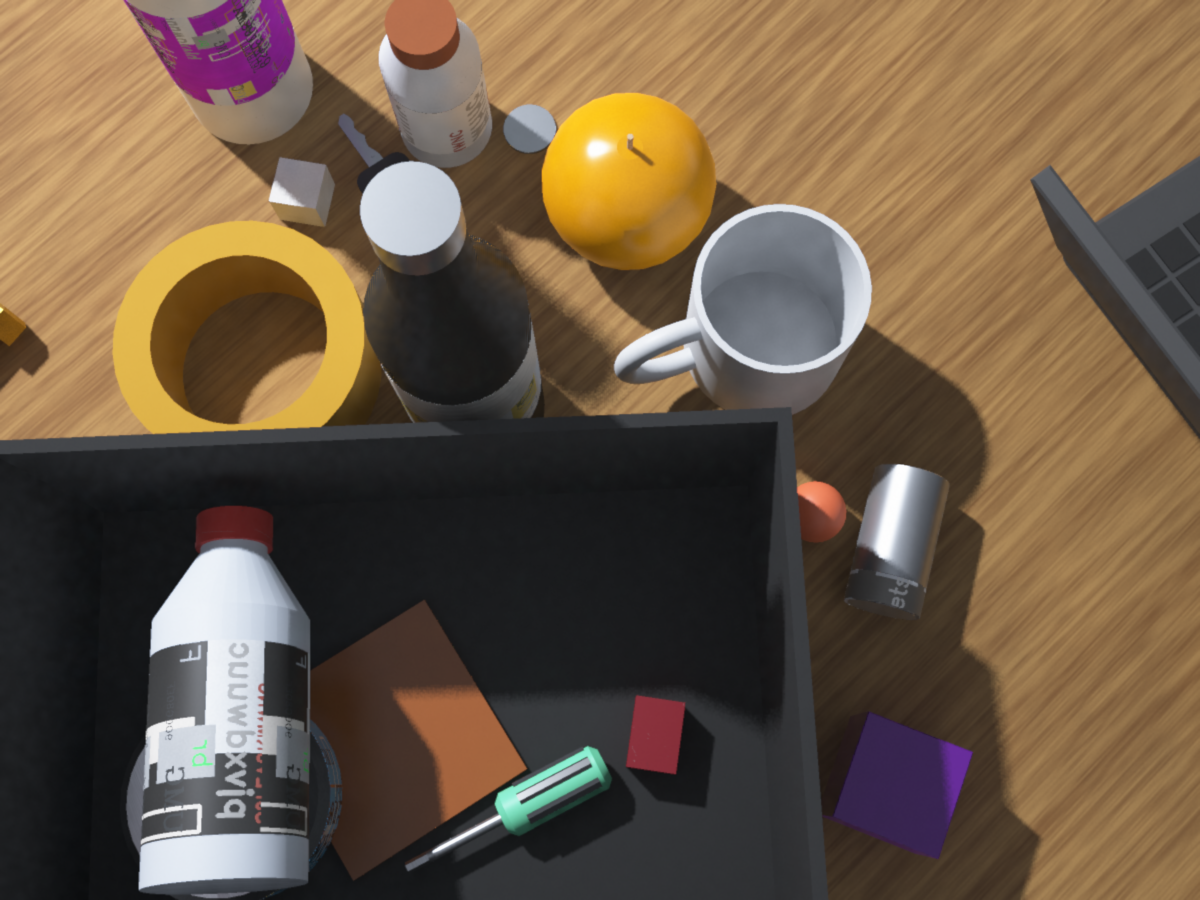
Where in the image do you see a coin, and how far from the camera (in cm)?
(529, 129), 67.5 cm

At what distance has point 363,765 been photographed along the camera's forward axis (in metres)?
0.602

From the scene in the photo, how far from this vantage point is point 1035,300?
0.656 m

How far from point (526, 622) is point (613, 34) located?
290 millimetres

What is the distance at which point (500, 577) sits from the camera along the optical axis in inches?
24.61

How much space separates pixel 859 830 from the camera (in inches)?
23.26

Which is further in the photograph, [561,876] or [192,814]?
[561,876]

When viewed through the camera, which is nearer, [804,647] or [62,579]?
[804,647]

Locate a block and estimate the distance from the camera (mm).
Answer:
[655, 734], 591 mm

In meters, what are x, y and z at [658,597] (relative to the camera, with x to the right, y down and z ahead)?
(0.026, 0.065, 0.623)

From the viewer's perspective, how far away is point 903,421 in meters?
0.643

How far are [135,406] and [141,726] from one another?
0.456ft

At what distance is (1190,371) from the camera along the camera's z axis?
459mm

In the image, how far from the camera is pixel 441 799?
0.599 meters

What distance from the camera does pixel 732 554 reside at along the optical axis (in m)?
0.627

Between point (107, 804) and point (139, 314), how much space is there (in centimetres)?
21.1

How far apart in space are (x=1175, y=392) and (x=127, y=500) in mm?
442

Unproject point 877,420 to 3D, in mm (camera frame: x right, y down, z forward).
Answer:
(127, -13, 643)

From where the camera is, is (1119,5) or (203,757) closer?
(203,757)
